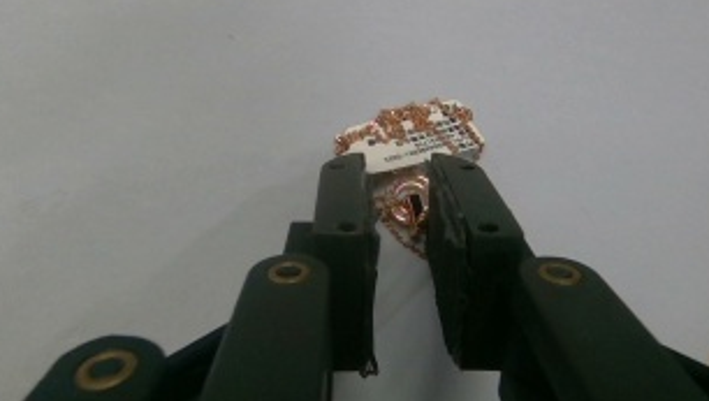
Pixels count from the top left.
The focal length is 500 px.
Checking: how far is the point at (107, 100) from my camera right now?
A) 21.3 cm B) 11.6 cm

B)

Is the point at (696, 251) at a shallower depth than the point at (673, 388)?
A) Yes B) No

B)

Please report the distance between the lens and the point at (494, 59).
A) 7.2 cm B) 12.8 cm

B)

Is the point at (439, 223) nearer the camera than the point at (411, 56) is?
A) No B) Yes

B)

